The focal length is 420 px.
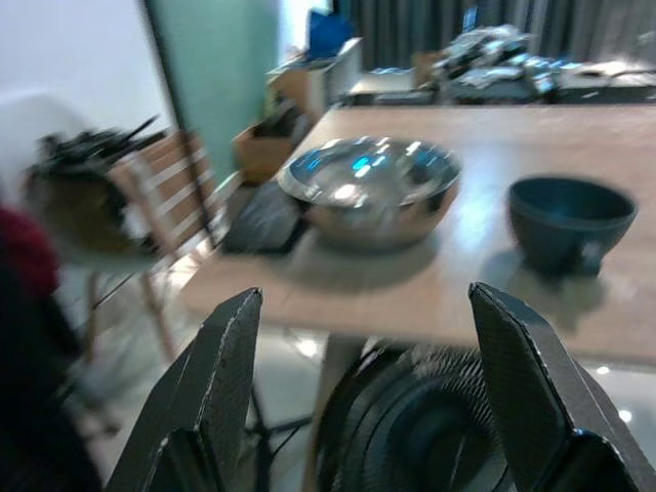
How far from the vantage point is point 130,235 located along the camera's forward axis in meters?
0.91

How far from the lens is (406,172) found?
17.93 inches

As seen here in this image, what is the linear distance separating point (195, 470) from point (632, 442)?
0.220 ft

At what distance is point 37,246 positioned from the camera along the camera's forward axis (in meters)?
0.80

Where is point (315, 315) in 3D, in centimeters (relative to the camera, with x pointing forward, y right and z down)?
(35.1, -1.4, 5.9)

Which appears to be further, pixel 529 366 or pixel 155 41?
pixel 155 41

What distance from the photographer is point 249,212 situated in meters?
0.49

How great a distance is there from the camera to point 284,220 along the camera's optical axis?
464mm

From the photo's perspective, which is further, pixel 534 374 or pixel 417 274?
pixel 417 274

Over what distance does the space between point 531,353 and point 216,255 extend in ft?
1.29

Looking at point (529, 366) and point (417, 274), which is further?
point (417, 274)

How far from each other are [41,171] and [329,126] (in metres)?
0.66

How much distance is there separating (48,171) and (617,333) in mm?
1068

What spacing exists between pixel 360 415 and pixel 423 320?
10.21 inches

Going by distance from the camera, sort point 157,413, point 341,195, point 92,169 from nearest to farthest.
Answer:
point 157,413, point 341,195, point 92,169

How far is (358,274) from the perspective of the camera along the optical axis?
38.7 cm

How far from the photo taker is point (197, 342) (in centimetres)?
8.2

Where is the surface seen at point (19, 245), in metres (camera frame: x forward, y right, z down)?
(0.775, -0.579, 0.002)

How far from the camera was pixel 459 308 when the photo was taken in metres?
0.34

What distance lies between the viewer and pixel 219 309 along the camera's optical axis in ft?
0.32

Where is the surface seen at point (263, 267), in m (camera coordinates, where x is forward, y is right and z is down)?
(0.410, -0.066, 0.022)

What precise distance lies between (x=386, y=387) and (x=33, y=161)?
1.07 m

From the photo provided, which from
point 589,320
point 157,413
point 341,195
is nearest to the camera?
point 157,413
